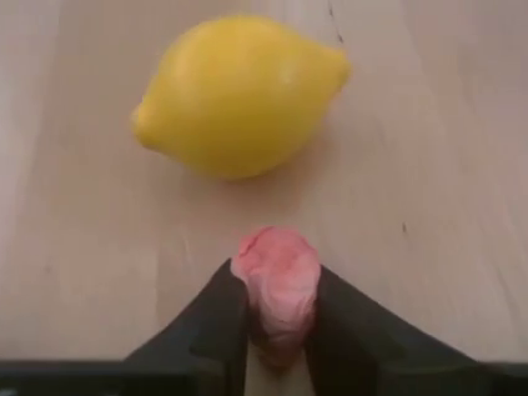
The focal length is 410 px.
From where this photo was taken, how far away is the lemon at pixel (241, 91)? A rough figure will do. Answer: About 10 centimetres
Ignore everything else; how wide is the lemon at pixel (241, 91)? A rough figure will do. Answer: About 5 centimetres
